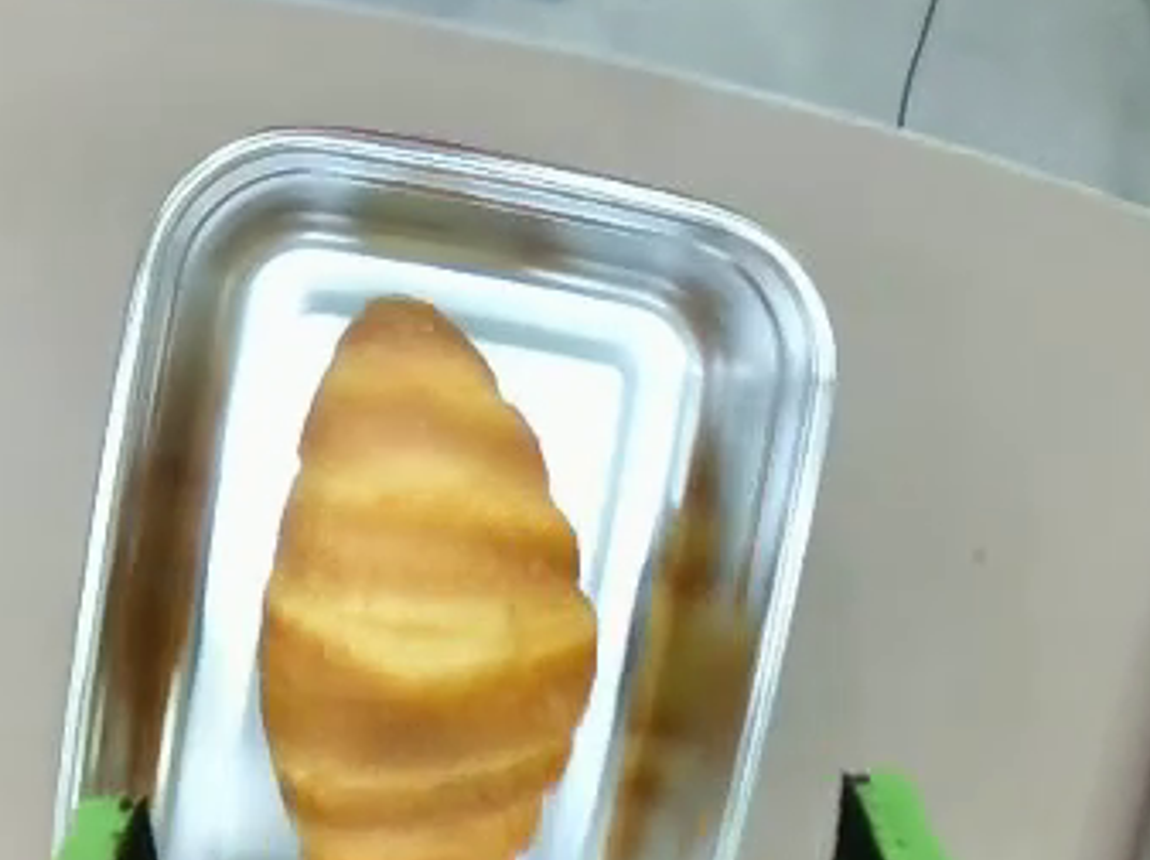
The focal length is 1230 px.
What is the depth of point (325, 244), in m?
0.258
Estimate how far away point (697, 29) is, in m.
1.157
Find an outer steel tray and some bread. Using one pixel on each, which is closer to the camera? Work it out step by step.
Outer steel tray: pixel (656, 336), depth ≈ 26.5 cm
Bread: pixel (428, 639), depth ≈ 22.5 cm
Comparison: 22.5 < 26.5
Closer to the camera: bread
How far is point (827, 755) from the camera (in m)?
0.284
